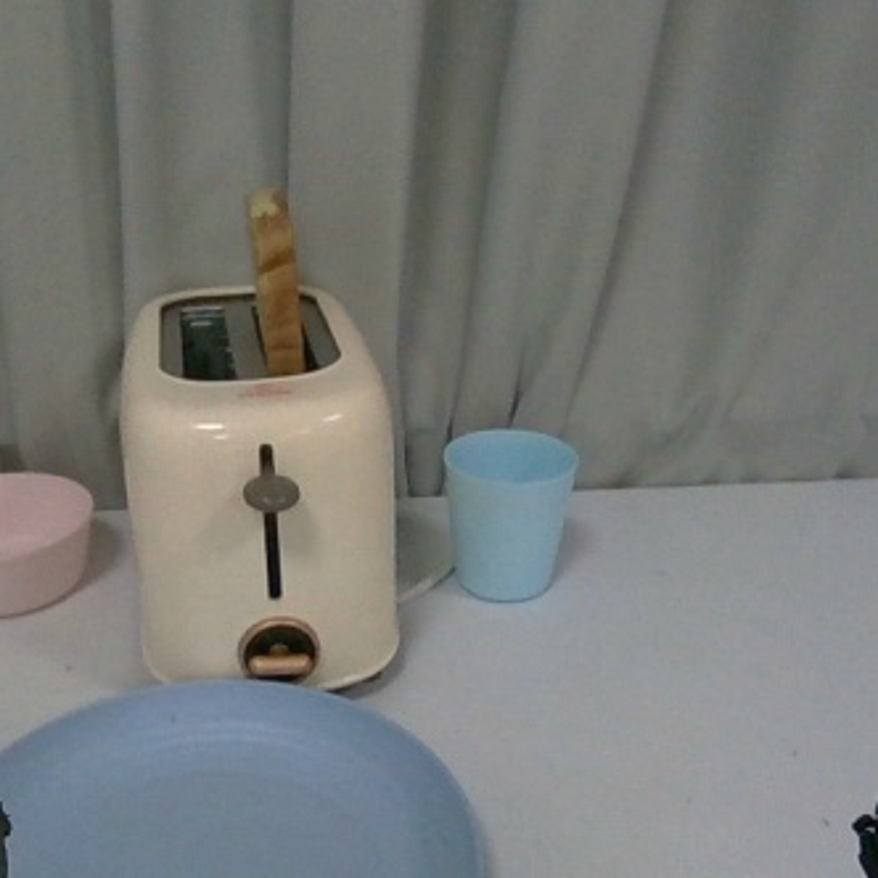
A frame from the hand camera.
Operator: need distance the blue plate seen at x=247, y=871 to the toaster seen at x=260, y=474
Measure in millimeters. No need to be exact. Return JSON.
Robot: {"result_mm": 170}
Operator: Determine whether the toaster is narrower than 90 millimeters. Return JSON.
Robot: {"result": false}
